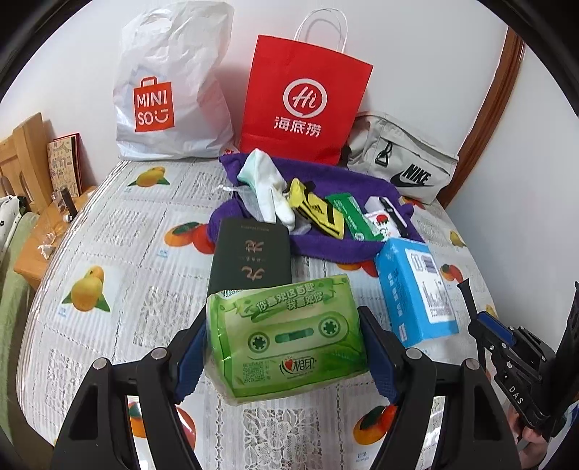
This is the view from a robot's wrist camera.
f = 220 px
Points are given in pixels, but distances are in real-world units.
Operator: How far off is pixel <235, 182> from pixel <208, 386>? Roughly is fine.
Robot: 28 cm
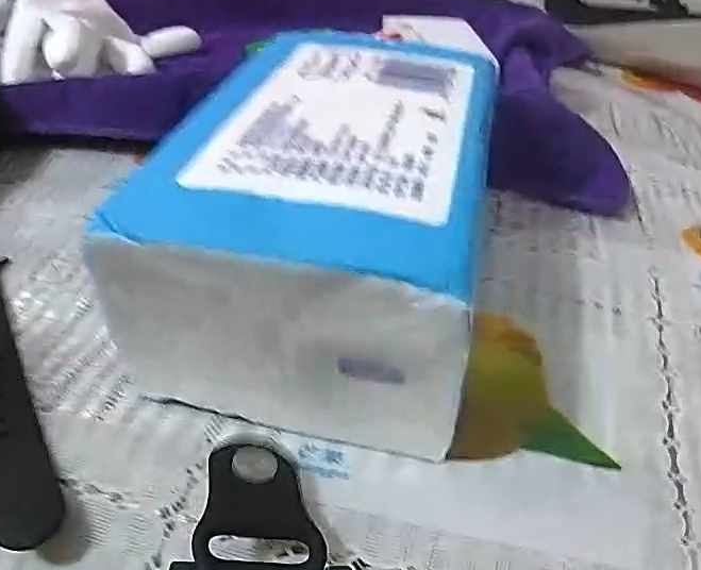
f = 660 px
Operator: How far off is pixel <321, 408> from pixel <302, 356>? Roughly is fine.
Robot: 2 cm
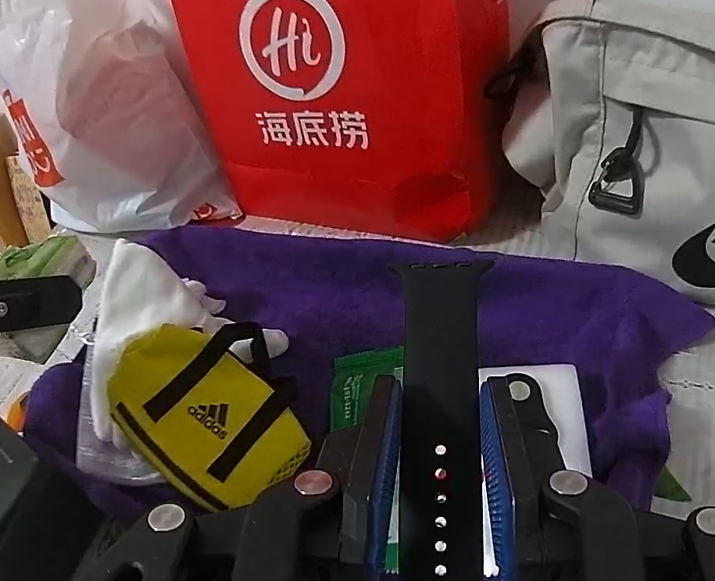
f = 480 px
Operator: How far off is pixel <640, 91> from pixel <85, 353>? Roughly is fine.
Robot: 38 cm
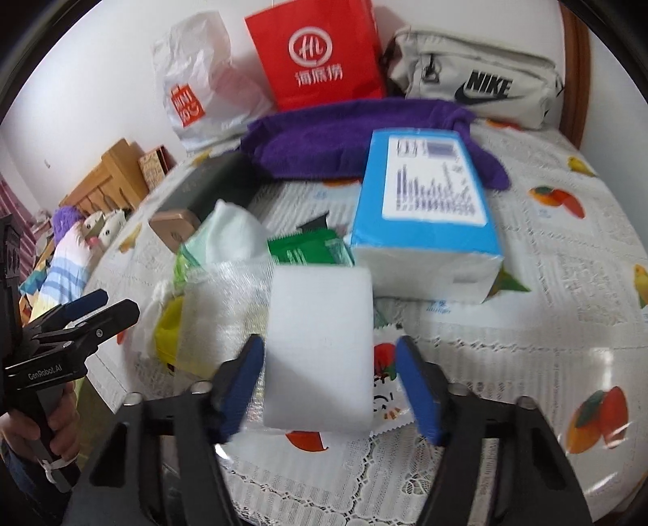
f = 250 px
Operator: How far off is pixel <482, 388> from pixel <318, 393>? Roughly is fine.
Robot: 10 cm
